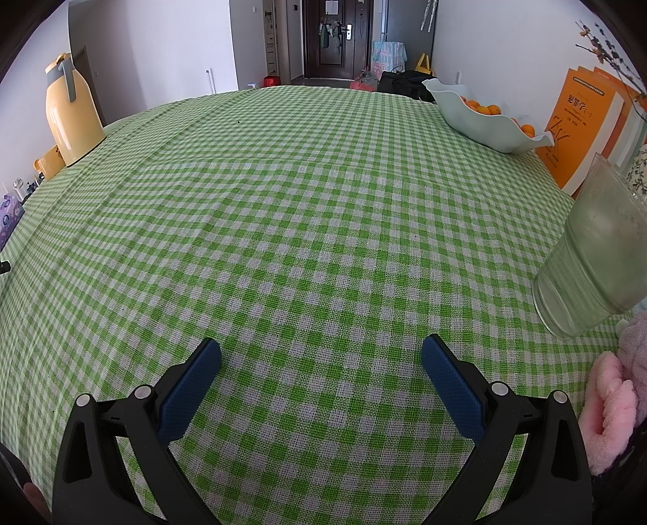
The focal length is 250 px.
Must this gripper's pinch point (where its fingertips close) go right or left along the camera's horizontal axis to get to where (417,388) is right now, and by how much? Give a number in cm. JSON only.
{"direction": "right", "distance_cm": 4.5}

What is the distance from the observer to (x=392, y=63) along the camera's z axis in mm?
1583

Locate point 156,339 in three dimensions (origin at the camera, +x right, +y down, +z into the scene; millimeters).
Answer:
(-97, 41, 118)

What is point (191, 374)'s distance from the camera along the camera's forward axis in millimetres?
79

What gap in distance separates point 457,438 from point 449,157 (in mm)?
270

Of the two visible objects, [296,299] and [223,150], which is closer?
[296,299]

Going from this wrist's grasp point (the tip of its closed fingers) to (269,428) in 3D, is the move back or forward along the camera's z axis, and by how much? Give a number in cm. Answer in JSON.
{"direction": "back", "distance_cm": 3.4}

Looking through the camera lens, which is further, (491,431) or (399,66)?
(399,66)

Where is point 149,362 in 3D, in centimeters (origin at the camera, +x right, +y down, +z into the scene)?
(-9.8, 5.3, 10.9)

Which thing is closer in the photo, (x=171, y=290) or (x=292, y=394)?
(x=292, y=394)

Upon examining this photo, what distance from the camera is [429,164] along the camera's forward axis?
0.729 ft

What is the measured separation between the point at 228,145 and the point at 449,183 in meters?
0.242

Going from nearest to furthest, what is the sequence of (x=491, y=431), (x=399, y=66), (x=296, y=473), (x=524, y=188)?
(x=491, y=431) < (x=296, y=473) < (x=524, y=188) < (x=399, y=66)

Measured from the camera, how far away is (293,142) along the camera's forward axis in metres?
0.244

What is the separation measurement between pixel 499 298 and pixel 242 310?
15.9 centimetres

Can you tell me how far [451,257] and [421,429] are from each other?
10.9 centimetres

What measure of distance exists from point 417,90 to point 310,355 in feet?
5.314

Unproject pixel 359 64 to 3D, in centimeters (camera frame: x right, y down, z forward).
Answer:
(56.1, -310.7, 280.1)

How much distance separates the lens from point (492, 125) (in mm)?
216

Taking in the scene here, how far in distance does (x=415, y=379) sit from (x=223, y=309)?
4.26 inches

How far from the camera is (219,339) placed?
120 millimetres

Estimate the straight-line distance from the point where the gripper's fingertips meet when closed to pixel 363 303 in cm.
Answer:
2.8

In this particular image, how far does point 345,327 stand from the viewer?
0.125 m

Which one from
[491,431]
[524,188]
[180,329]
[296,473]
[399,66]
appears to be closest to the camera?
[491,431]

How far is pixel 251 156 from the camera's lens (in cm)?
22.9

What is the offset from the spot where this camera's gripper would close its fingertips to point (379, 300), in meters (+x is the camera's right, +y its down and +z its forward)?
(0.030, -0.019, 0.005)

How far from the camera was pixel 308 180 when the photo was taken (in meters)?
0.199
